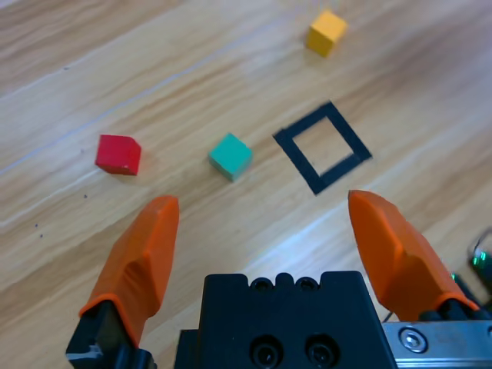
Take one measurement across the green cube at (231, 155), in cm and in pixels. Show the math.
True span ~ 4.6 cm
Endpoints: (219, 170), (243, 143)
Span in pixels = sqrt((243 - 219)**2 + (170 - 143)**2) = 36 px
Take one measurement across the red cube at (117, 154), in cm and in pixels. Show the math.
True span ~ 5.2 cm
Endpoints: (97, 151), (139, 158)
Span in pixels = sqrt((139 - 97)**2 + (158 - 151)**2) = 43 px
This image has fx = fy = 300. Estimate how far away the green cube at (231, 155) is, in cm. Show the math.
Depth = focal length * true span / span in pixels = 300 * 4.6 / 36 = 38.3 cm
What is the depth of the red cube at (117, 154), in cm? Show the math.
Depth = focal length * true span / span in pixels = 300 * 5.2 / 43 = 36.3 cm
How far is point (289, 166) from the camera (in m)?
0.414
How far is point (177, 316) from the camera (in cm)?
36.5
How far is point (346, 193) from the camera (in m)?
0.408
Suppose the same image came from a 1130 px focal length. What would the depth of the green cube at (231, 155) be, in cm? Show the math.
Depth = focal length * true span / span in pixels = 1130 * 4.6 / 36 = 144.4 cm
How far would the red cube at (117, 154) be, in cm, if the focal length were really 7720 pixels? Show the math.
Depth = focal length * true span / span in pixels = 7720 * 5.2 / 43 = 933.6 cm
